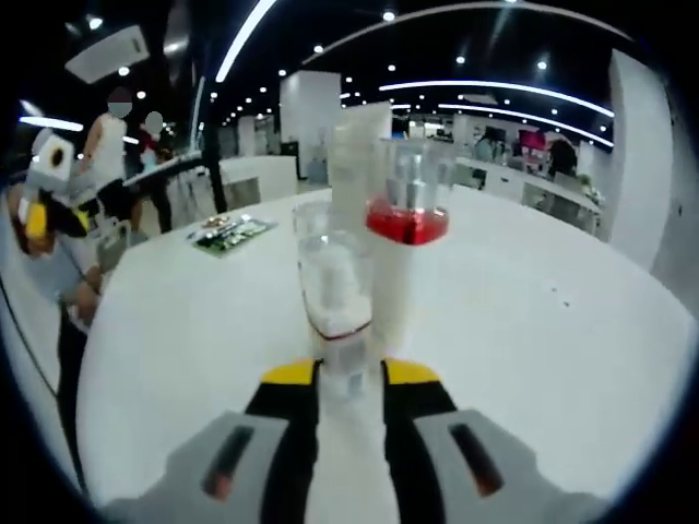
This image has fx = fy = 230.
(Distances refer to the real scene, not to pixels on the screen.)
how far the point at (419, 408) from the point at (450, 111)
Looks like 6.44 m.
quick q: the point at (436, 92) under 10 m from the cam?
Yes.
Is the point at (257, 134) further back in the scene than the point at (289, 165)?
Yes.
Which is at a greater distance from the camera, the point at (238, 392) or the point at (276, 195)?
That would be the point at (276, 195).
Which of these is closer to the viewer: the point at (419, 408) or the point at (450, 111)?
the point at (419, 408)
